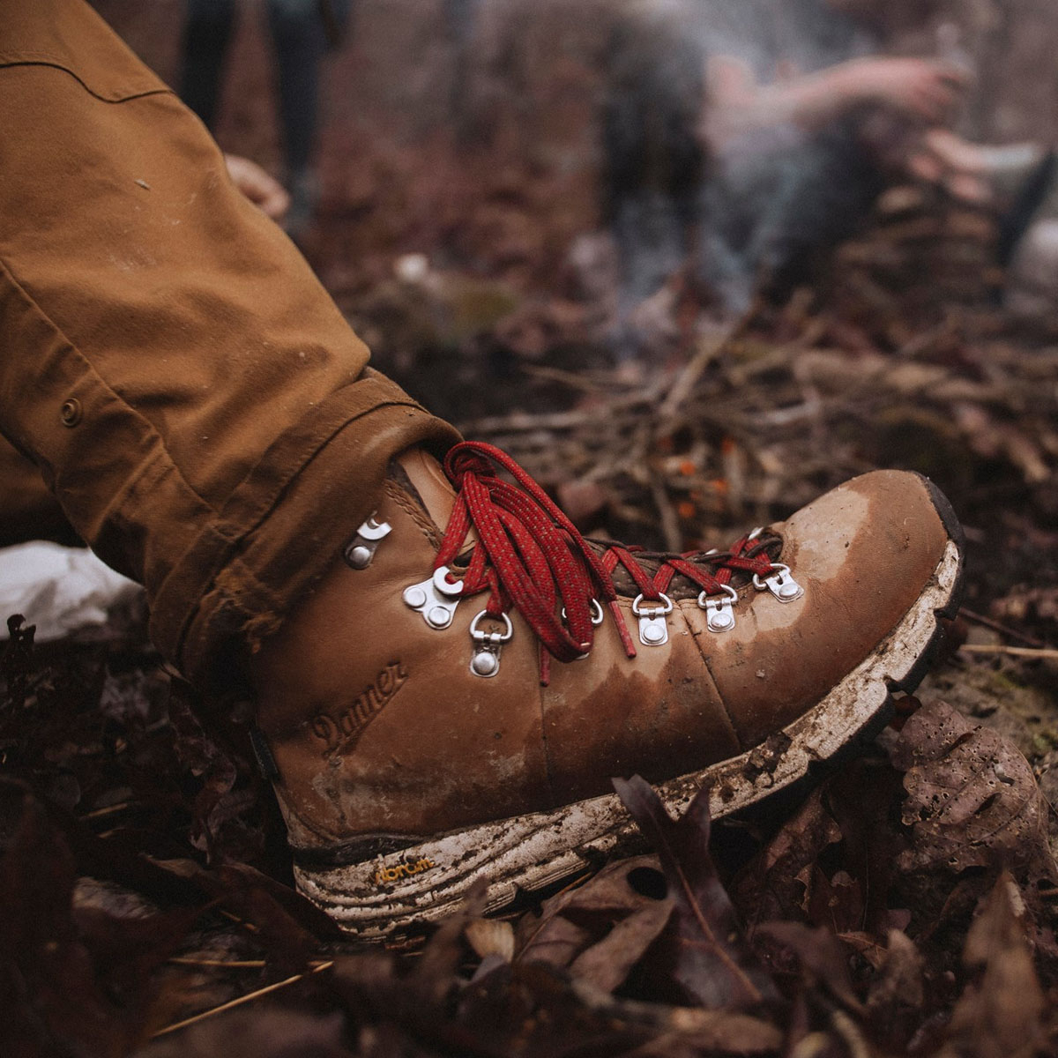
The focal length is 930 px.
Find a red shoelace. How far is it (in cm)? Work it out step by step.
Position in the image: (555, 555)
Edge pixels: (450, 520), (771, 571)
Size in the image = sqrt((771 - 450)^2 + (571 - 520)^2) = 325 px
Real size ≈ 13.7 cm
Distance = focal length * real size / size in the image = 930 * 13.7 / 325 = 39.2 cm
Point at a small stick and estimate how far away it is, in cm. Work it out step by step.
Position in the image: (240, 1000)
Edge pixels: (152, 1038), (333, 962)
Size in the image = sqrt((333 - 152)^2 + (1038 - 962)^2) = 196 px
Real size ≈ 7.0 cm
Distance = focal length * real size / size in the image = 930 * 7.0 / 196 = 33.2 cm
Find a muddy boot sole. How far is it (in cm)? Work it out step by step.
Position in the image: (607, 820)
Edge pixels: (342, 926), (956, 608)
Size in the image = sqrt((956 - 342)^2 + (926 - 608)^2) = 691 px
Real size ≈ 28.4 cm
Distance = focal length * real size / size in the image = 930 * 28.4 / 691 = 38.2 cm
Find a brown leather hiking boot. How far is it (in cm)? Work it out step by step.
Position in the image: (575, 677)
Edge pixels: (263, 762), (956, 571)
Size in the image = sqrt((956 - 263)^2 + (762 - 571)^2) = 719 px
Real size ≈ 29.6 cm
Distance = focal length * real size / size in the image = 930 * 29.6 / 719 = 38.3 cm
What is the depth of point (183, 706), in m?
0.403
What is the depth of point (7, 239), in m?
0.369
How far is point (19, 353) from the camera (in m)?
0.370
